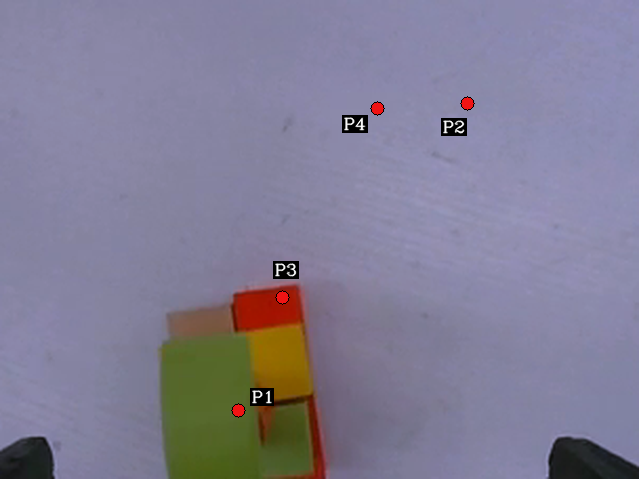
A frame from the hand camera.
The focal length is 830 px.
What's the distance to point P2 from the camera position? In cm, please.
Roughly 33.1 cm.
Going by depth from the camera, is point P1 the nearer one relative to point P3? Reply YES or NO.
YES
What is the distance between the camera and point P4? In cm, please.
33.1 cm from the camera.
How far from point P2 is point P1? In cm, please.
Somewhere around 17.4 cm.
